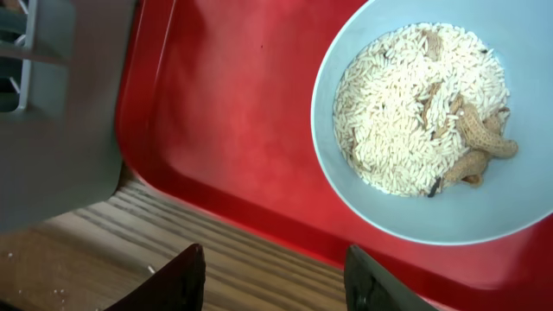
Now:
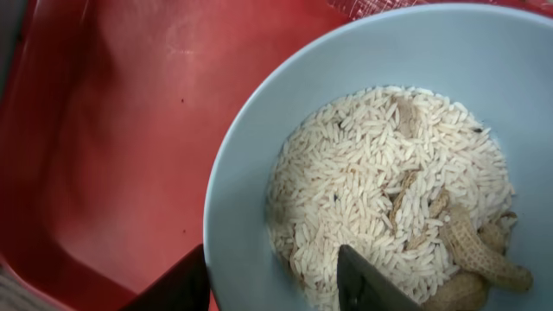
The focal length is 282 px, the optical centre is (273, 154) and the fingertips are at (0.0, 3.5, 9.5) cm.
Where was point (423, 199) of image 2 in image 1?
[445, 101]
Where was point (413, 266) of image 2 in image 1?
[437, 149]
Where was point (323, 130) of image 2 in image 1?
[373, 59]
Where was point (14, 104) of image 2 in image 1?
[135, 57]
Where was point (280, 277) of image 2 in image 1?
[345, 165]
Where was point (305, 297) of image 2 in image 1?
[362, 177]
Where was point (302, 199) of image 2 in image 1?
[359, 110]
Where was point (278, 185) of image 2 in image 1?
[341, 101]
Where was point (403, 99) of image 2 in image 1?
[431, 32]
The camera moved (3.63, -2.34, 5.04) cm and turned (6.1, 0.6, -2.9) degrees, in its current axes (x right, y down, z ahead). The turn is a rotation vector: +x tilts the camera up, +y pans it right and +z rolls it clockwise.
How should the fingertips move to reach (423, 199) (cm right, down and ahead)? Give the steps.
In image 1: (445, 101)
Lens distortion: small
Corrected for the turn = (445, 101) rotated by (-6.1, -0.6, 2.9) degrees = (441, 140)
Parallax in y = 140 − 199 = -59 px
Pixels from centre = 140 − 154 = -14 px
Depth = (focal length × move down − pixels from centre × move ahead) ÷ parallax = (282 × (-2.34) − (-14) × 5.04) ÷ (-59) = (-659.88 − (-70.56)) ÷ (-59) = -589.32 ÷ (-59) = 10.0 cm
Right of the camera = (x − centre x) × depth ÷ focal length = (423 − 273) × 10.0 ÷ 282 = 5.3 cm
Down from the camera = (y − centre y) × depth ÷ focal length = (199 − 154) × 10.0 ÷ 282 = 1.6 cm
From the fingertips = (right, down, depth) − fingertips = (5.3, 1.6, 10.0) − (0.0, 3.5, 9.5) = (5.3, -1.9, 0.5) cm
Between the fingers? no
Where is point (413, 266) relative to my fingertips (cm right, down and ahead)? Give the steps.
In image 1: (437, 149)
Lens distortion: small
Corrected for the turn = (437, 149) rotated by (-6.1, -0.6, 2.9) degrees = (433, 187)
Parallax in y = 187 − 266 = -79 px
Pixels from centre = 187 − 154 = 33 px
Depth = (focal length × move down − pixels from centre × move ahead) ÷ parallax = (282 × (-2.34) − 33 × 5.04) ÷ (-79) = (-659.88 − 166.32) ÷ (-79) = -826.2 ÷ (-79) = 10.5 cm
Right of the camera = (x − centre x) × depth ÷ focal length = (413 − 273) × 10.5 ÷ 282 = 5.2 cm
Down from the camera = (y − centre y) × depth ÷ focal length = (266 − 154) × 10.5 ÷ 282 = 4.2 cm
From the fingertips = (right, down, depth) − fingertips = (5.2, 4.2, 10.5) − (0.0, 3.5, 9.5) = (5.2, 0.7, 1.0) cm
Between the fingers? no
